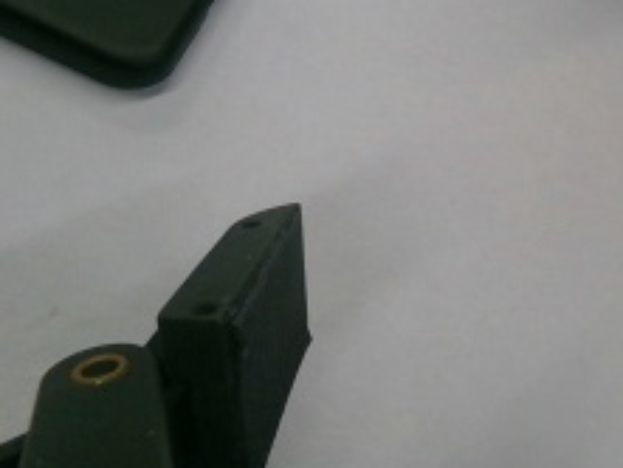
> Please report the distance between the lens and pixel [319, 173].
Maybe 17.2 centimetres.
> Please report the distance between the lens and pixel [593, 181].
Maybe 20.5 centimetres.
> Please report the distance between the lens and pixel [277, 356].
Maybe 9.0 centimetres.
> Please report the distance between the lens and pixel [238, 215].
Maybe 16.0 centimetres.
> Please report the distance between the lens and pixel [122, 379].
Maybe 7.2 centimetres.
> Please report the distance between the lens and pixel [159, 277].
Maybe 14.8 centimetres.
